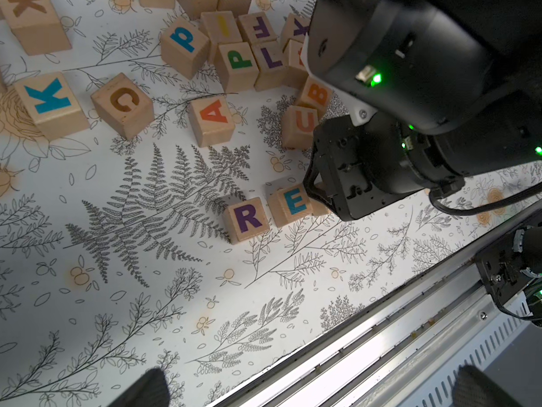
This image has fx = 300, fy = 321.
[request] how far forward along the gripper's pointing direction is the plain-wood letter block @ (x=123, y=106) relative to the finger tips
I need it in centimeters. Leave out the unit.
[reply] 17.0
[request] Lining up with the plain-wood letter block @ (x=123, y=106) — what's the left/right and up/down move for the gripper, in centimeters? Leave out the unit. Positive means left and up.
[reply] [+13.9, +5.4]
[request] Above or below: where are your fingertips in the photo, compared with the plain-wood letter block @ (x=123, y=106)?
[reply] below
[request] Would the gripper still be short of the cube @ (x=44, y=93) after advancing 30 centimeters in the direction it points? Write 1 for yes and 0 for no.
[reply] 0
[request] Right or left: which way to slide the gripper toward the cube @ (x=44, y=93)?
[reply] left
